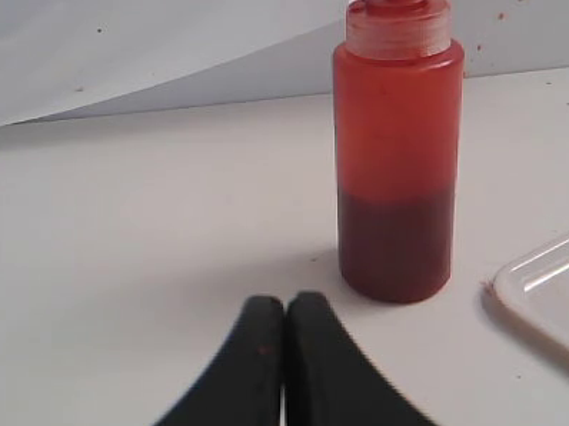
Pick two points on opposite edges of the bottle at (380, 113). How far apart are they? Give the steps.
Physical size ≈ 6.5 cm
Edges: (334, 111), (458, 119)
Size in the image = √((458 - 334)² + (119 - 111)²) = 124 px
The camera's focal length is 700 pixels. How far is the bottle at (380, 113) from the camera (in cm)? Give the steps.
Depth = focal length × physical size / size in the image = 700 × 6.5 / 124 = 36.7 cm
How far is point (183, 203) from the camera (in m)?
0.520
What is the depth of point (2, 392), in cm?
36.6
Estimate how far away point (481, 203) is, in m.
0.493
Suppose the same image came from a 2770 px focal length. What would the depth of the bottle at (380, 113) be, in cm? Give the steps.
Depth = focal length × physical size / size in the image = 2770 × 6.5 / 124 = 145.2 cm
